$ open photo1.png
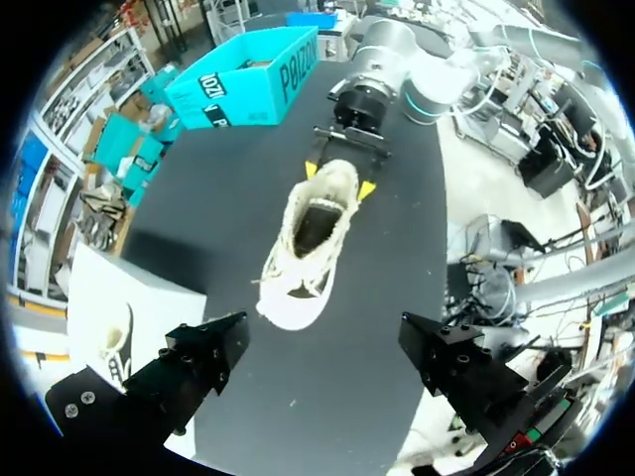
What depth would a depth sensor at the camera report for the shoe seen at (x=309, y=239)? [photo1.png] 25.4 centimetres
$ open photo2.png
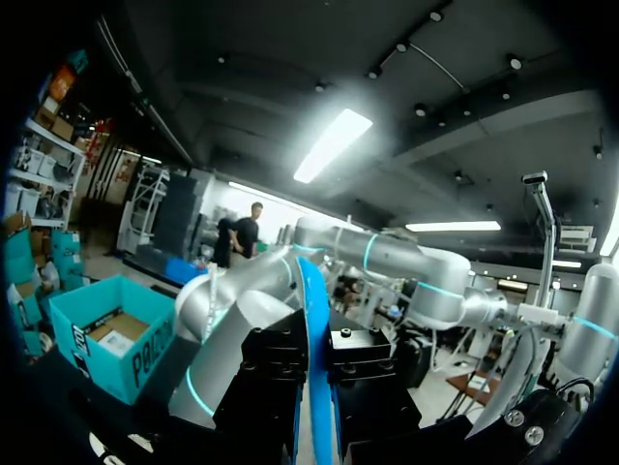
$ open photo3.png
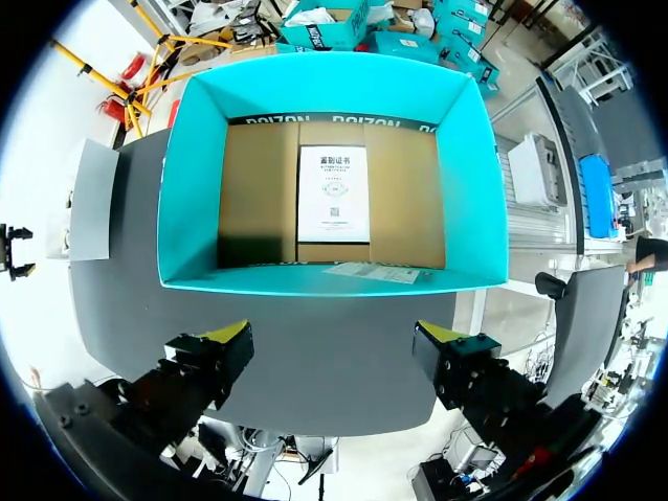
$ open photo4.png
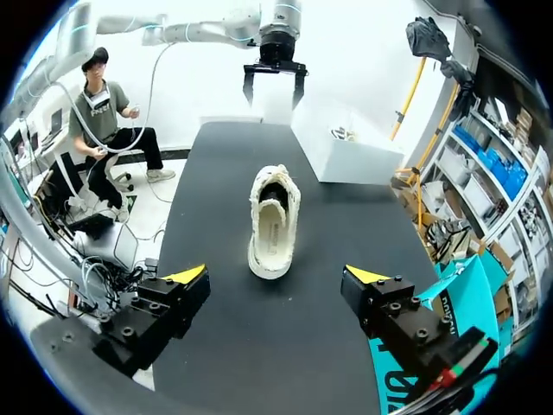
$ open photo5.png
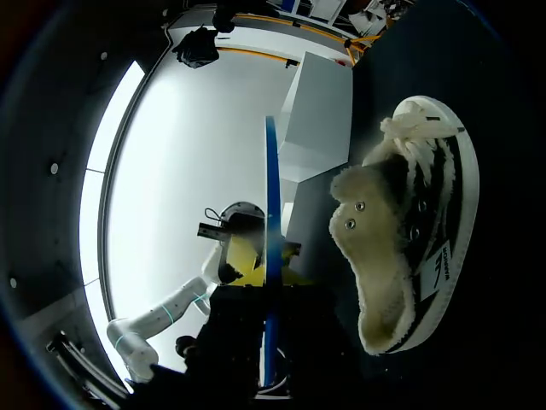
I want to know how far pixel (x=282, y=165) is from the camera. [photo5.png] 50.3 centimetres
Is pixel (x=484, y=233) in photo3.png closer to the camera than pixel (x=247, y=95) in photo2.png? yes
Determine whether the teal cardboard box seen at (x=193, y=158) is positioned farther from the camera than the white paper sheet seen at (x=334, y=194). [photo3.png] no
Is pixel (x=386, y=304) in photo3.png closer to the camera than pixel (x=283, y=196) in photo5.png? yes
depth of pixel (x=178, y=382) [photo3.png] 5.0 centimetres
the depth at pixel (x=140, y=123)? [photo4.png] 132.4 centimetres
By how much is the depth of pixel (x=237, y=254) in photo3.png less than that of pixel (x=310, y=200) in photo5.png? 19.1 centimetres
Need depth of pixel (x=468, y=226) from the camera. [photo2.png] 307.9 centimetres
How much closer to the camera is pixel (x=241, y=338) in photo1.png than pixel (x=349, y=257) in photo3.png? 26.2 centimetres
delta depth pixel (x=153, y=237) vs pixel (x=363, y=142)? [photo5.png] 115.9 centimetres
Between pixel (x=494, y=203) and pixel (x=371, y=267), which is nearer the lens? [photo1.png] pixel (x=371, y=267)
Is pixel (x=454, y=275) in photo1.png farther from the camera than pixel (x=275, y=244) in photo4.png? yes
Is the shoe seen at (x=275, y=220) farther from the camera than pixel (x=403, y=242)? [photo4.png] no
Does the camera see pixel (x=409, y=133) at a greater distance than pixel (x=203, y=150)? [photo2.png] no
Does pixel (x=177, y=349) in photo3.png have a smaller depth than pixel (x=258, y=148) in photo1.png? yes
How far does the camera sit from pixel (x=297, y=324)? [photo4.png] 25.1 centimetres
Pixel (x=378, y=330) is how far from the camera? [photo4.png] 5.5 centimetres
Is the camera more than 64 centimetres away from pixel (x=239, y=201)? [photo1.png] no
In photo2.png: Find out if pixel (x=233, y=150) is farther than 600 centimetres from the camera no
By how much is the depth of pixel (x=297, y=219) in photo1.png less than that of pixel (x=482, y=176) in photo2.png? 218.5 centimetres
